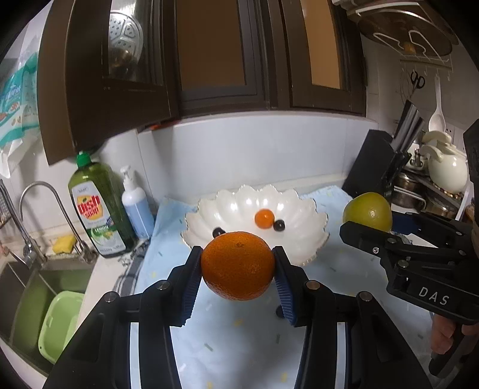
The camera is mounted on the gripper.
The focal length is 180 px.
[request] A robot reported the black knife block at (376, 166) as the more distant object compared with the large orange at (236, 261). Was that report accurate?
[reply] yes
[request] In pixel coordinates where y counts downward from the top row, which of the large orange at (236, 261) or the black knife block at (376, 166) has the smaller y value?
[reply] the black knife block
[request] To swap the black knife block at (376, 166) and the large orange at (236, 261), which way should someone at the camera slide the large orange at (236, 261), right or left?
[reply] right
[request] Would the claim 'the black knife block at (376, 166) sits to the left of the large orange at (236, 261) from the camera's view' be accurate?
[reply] no
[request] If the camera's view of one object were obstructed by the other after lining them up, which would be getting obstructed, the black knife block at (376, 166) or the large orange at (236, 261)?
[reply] the black knife block
